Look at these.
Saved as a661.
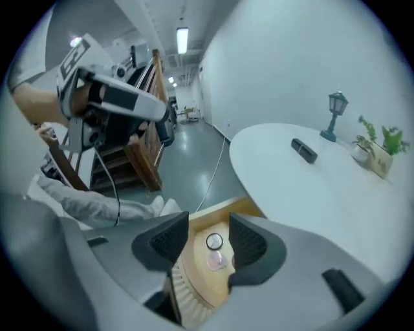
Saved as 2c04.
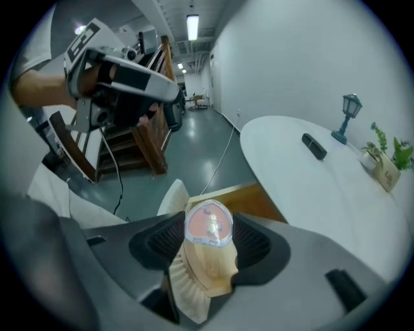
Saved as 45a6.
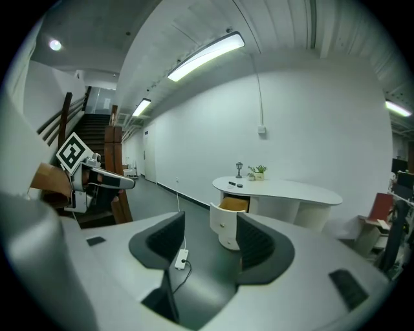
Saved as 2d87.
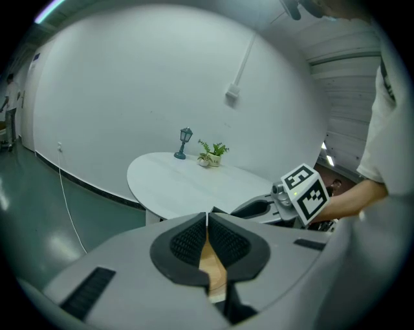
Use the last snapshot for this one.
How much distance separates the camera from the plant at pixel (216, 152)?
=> 68.7 centimeters
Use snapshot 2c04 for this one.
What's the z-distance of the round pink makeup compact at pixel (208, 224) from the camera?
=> 9.7 centimeters
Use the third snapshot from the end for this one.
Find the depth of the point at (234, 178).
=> 109.7 centimeters
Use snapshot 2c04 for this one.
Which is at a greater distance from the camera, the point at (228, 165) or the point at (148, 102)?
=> the point at (228, 165)
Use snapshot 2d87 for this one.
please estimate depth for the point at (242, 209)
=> 21.5 centimeters
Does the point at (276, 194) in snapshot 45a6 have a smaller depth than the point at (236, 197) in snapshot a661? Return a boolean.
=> false
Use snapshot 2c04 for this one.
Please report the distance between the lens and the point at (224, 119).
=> 251.9 centimeters
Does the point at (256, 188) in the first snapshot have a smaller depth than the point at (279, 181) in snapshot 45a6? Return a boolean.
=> true
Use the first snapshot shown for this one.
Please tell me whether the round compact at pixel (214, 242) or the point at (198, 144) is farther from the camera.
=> the point at (198, 144)
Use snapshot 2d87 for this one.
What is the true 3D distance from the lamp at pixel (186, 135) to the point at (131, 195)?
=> 87.9 centimeters
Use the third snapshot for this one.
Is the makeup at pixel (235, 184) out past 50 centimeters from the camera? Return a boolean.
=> true
